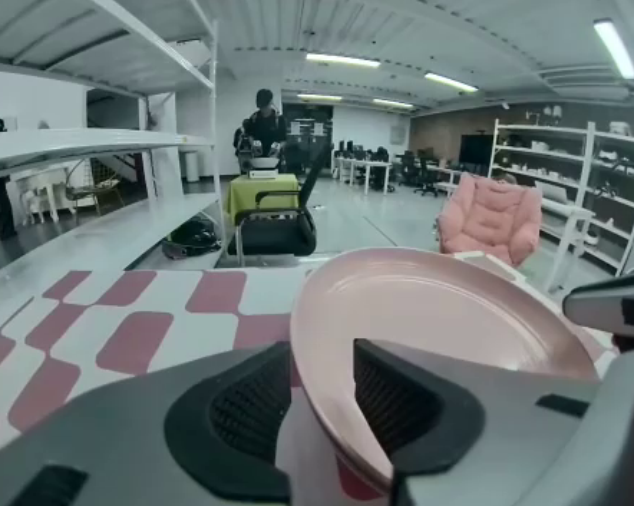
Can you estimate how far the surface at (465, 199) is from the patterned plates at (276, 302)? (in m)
No patterned plates in this image.
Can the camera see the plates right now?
Yes.
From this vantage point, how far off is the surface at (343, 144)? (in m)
5.18
